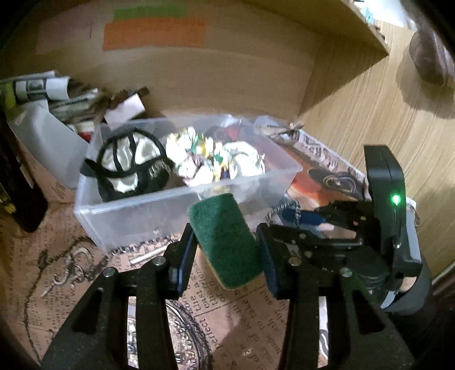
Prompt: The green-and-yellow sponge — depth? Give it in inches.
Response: About 4.0 in.

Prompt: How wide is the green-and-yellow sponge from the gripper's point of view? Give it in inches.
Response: About 1.3 in.

